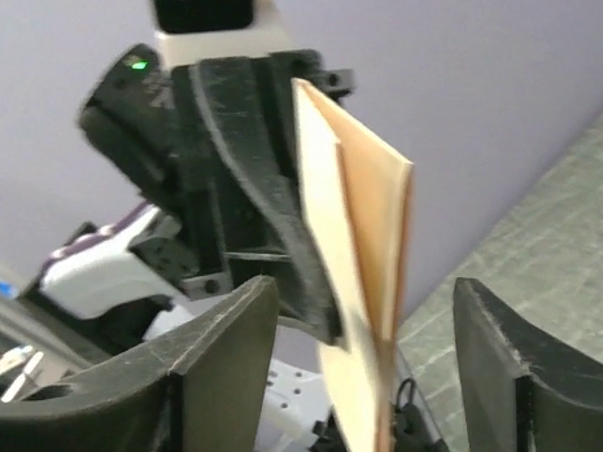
Operator: Distance of the surface at (8, 43) from the lens? No need to be exact.
Robot: Maybe 763 mm.
Operator: As seen in the photo, which lies farther from the camera: the surface at (56, 223) or the surface at (422, 390)?
Robot: The surface at (56, 223) lies farther out.
Operator: Length of the straight line joining the surface at (341, 231) and the surface at (457, 210)? No need to be exact.
Robot: My estimate is 739 mm.
Operator: Which lies at a shorter distance from the camera: the surface at (204, 342) or the surface at (457, 210)?
Robot: Closer: the surface at (204, 342)
